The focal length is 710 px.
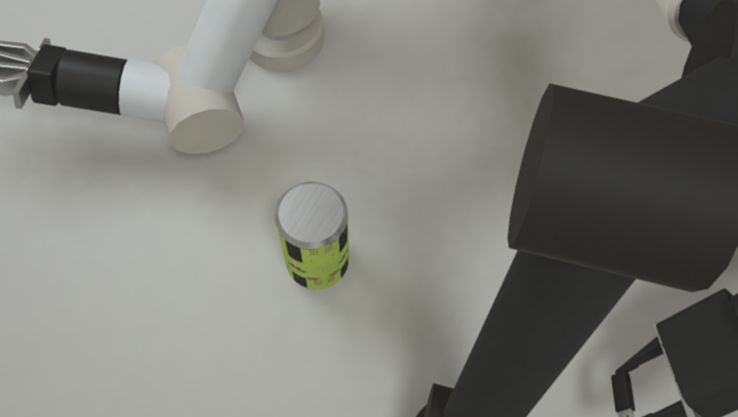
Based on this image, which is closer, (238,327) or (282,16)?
(238,327)

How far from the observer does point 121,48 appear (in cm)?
86.0

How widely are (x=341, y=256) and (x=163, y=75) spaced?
0.821ft

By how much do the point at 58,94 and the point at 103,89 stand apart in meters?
0.045

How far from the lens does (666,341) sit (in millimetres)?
574

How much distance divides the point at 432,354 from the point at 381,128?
10.48 inches

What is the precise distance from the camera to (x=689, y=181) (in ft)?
0.823

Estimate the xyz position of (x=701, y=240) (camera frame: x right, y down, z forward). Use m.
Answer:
(0.118, 0.011, 0.254)

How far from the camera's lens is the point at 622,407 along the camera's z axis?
1.939 ft

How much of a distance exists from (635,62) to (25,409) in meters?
0.769

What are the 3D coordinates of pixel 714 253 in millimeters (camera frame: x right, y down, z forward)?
(123, 16, 255)

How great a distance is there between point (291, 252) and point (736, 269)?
471 millimetres

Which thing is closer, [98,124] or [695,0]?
[695,0]

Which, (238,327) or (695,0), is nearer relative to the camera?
(695,0)

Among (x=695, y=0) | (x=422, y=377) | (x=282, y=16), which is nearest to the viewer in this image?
(x=695, y=0)

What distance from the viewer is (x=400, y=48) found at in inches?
34.15

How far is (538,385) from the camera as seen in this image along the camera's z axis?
40.9 centimetres

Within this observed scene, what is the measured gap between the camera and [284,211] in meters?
0.639

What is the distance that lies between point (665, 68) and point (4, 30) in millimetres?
800

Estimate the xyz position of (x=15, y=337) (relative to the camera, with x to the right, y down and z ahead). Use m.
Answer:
(-0.350, 0.128, 0.710)

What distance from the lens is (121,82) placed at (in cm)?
69.6

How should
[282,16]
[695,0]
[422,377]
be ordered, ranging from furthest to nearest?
[282,16] > [422,377] > [695,0]

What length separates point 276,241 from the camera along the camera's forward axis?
2.487 ft
